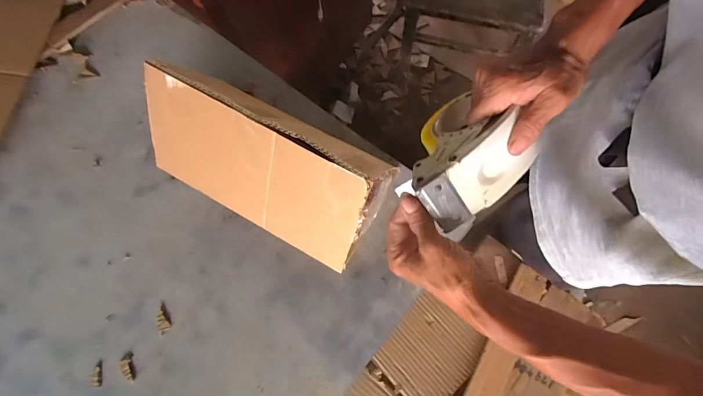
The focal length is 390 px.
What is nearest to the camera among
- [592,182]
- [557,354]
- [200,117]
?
[557,354]

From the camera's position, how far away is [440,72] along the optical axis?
153.2 centimetres

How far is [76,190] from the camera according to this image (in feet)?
2.202

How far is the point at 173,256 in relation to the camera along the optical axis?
2.058 ft

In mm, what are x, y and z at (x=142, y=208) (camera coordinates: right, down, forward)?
(-352, 17, 656)

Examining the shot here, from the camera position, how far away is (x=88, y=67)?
0.744m

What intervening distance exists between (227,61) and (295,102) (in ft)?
0.559

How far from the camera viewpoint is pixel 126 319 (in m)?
0.594

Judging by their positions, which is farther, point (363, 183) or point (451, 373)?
point (451, 373)

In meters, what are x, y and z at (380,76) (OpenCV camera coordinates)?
(0.118, -0.487, 1.570)

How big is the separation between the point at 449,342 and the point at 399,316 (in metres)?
0.081

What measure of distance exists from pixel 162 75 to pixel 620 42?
0.553 metres

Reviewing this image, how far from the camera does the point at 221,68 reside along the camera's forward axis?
0.741 m

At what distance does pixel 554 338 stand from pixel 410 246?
0.150m

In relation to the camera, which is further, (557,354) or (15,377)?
(15,377)

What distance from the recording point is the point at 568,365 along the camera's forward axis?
12.98 inches

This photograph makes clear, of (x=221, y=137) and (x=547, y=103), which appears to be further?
(x=221, y=137)

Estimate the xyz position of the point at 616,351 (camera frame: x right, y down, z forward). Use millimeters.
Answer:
(225, 130, 331)

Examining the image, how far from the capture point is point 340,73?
60.59 inches

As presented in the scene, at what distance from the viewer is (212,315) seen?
0.590 m

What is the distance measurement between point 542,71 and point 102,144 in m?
0.710

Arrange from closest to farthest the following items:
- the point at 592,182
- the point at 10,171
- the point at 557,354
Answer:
1. the point at 557,354
2. the point at 592,182
3. the point at 10,171

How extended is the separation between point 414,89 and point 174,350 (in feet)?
4.160
